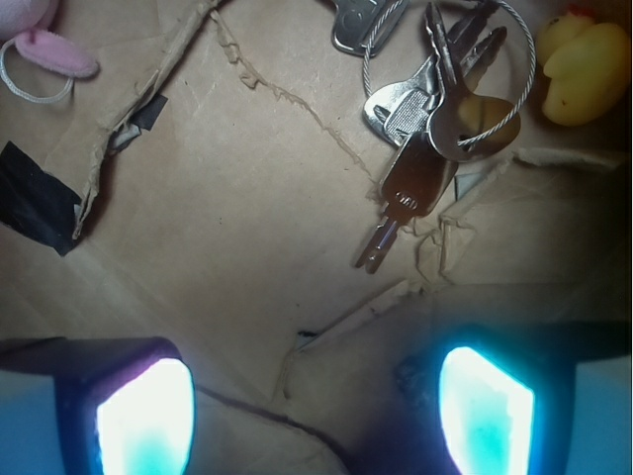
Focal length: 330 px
Estimate the distance between the camera and point (609, 244). (Unit: centimeters)
10.4 cm.
Distance of point (259, 373) from the lens (centimeters)?
12.7 cm.
camera to point (251, 98) distance pls
(Unit: centimeters)
11.1 cm.
Work out how far point (524, 179) is from the camera's viewpoint. (Unit: centimeters)
10.4 cm.
What's the straight distance from point (524, 179) over to point (572, 248) (centimeters)?
3.0 cm.
